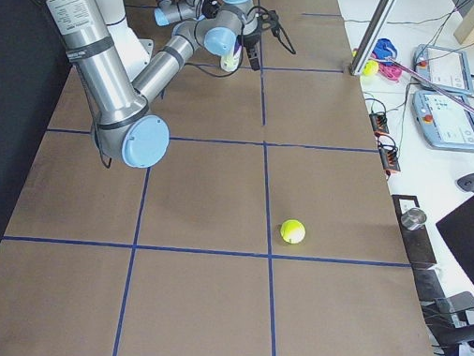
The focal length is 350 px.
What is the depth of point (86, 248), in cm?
101.7
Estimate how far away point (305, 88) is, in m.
1.398
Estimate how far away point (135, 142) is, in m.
0.707
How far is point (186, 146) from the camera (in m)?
1.229
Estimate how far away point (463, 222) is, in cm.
91.4
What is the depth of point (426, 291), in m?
1.019
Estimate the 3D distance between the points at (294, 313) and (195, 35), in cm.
79.9
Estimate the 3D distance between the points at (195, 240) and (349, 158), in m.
0.612
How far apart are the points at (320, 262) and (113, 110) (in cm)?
72.4
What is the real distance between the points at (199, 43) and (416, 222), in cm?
86.4
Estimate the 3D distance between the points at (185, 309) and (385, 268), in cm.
57.5
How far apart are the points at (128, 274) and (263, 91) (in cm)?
84.7
